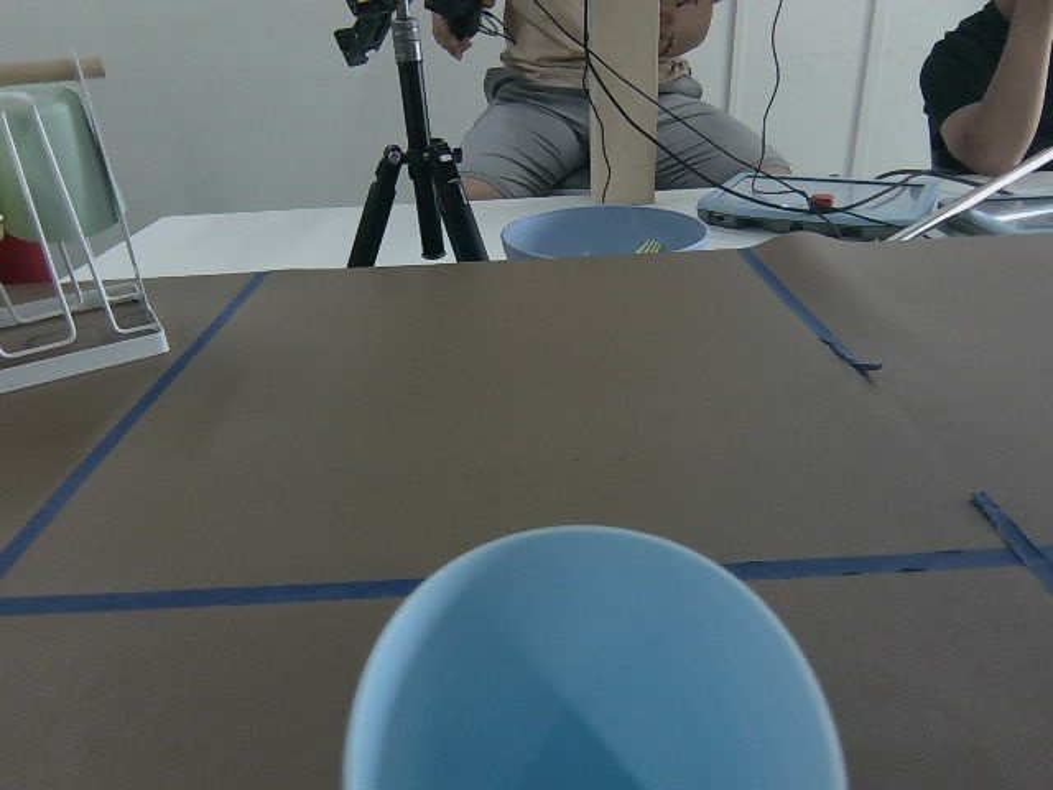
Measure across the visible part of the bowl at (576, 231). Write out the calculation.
Real size ≈ 19.6 cm
Edge pixels: (502, 236), (704, 224)
Size in pixels = sqrt((704 - 502)^2 + (236 - 224)^2) = 202 px
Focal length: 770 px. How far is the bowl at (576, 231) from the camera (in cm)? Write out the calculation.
Depth = focal length * real size / size in pixels = 770 * 19.6 / 202 = 74.7 cm
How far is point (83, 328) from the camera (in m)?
0.528
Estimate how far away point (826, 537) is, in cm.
30.4
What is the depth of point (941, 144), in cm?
145.8
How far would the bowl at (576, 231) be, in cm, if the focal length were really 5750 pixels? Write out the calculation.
Depth = focal length * real size / size in pixels = 5750 * 19.6 / 202 = 557.9 cm
